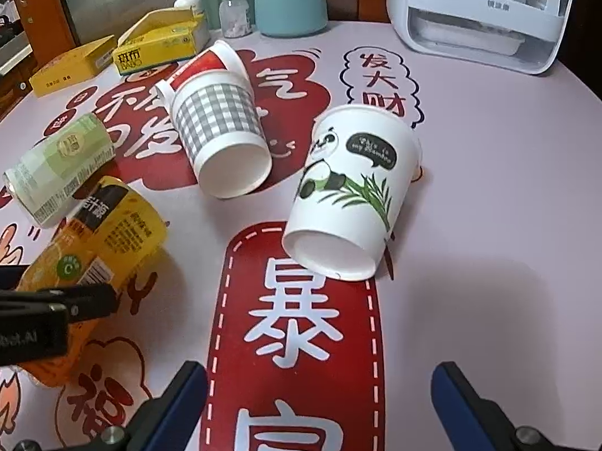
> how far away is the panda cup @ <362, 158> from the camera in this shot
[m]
around 0.170m
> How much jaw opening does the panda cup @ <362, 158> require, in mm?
around 56mm
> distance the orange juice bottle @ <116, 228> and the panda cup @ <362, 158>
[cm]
around 14.2cm
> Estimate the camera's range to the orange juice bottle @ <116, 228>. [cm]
around 16.7cm
